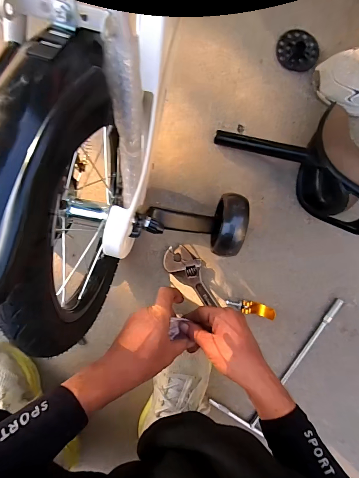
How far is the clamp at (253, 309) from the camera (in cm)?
53.4
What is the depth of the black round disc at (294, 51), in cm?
51.4
